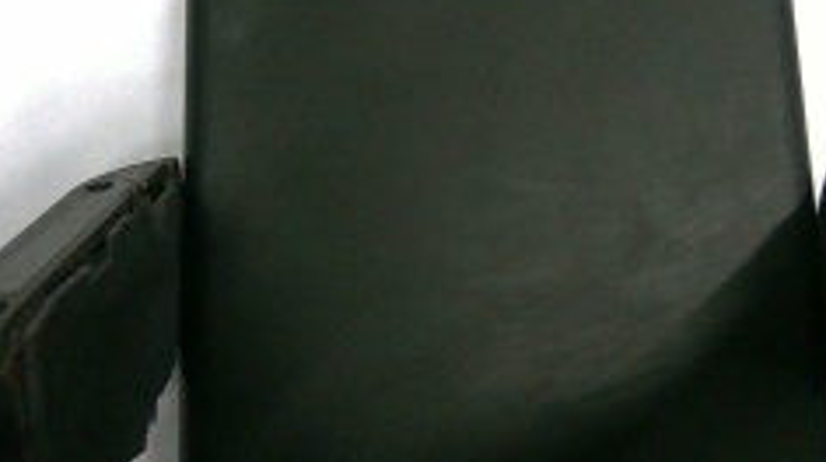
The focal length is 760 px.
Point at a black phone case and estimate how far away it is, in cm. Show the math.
Pixel: (512, 407)
Edge pixels: (190, 178), (810, 178)
Span in the image = 810 - 190 = 620 px
True span ~ 7.3 cm
Depth = focal length * true span / span in the image = 760 * 7.3 / 620 = 8.9 cm
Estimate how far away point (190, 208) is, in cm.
9.2
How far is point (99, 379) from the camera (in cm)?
7.3
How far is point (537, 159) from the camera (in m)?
0.089
